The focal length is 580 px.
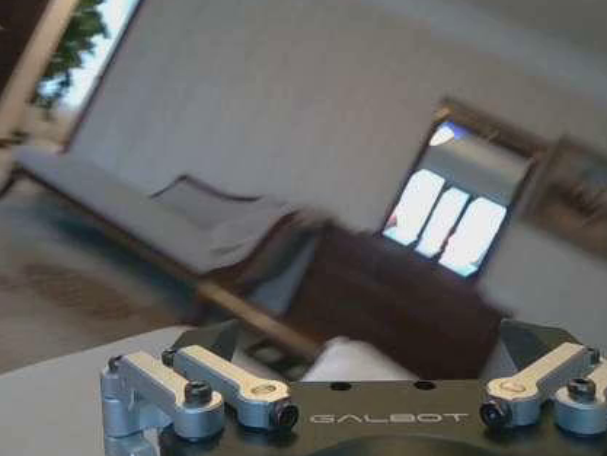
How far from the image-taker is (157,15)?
13.700 feet

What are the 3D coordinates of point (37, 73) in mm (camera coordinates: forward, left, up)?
(4779, 2181, 1271)

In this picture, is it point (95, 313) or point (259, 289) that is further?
point (259, 289)

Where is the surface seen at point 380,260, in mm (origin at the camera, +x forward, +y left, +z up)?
(3245, -440, -180)

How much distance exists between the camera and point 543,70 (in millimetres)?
3501

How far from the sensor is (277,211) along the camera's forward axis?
3183 mm

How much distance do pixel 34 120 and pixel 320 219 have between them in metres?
3.37

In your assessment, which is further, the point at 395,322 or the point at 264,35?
the point at 264,35

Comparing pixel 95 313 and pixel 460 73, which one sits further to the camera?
pixel 460 73

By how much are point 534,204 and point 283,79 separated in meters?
1.86

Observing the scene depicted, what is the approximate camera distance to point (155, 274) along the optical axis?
3.65 metres

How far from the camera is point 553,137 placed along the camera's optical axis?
347.1 centimetres

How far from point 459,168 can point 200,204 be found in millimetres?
1719

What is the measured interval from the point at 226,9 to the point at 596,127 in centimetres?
261.7

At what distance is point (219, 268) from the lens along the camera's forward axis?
3.20 meters

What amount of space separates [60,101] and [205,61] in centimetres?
158.6

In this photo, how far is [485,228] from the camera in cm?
354.3

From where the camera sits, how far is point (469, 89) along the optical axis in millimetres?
3612

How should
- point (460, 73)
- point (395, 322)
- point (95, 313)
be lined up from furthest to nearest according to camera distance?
1. point (460, 73)
2. point (395, 322)
3. point (95, 313)

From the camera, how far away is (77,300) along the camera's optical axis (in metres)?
2.77

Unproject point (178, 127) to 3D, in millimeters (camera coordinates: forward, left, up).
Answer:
(4104, 882, 715)

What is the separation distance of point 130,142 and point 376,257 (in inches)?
81.04

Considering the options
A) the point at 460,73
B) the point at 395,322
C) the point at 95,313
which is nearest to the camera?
the point at 95,313
